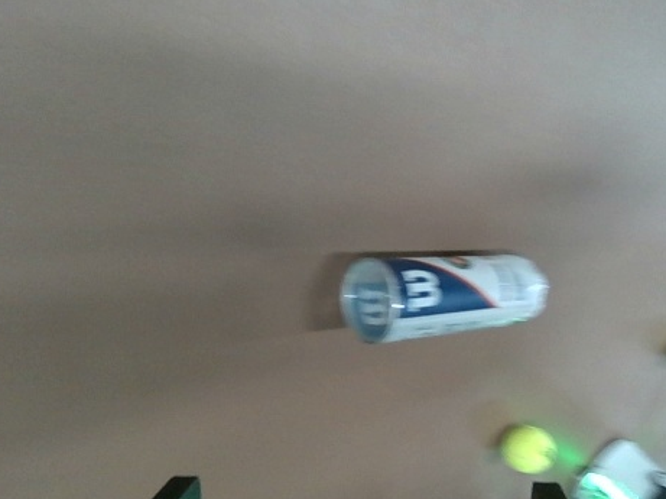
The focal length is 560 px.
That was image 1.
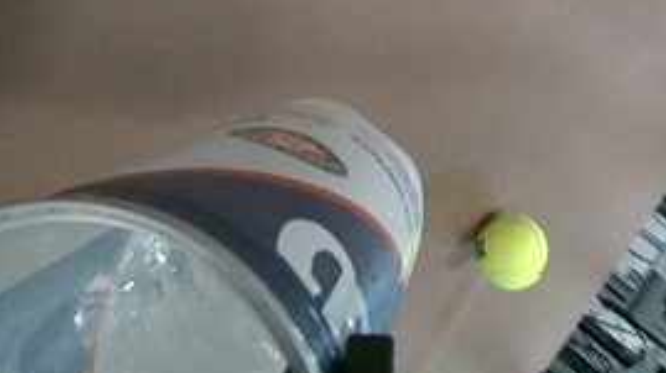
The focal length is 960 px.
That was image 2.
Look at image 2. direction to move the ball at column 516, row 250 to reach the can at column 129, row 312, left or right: left
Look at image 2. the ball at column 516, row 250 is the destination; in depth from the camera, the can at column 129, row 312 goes farther
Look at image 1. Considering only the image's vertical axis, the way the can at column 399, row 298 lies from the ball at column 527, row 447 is up.
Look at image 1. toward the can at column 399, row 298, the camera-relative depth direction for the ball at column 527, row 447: closer
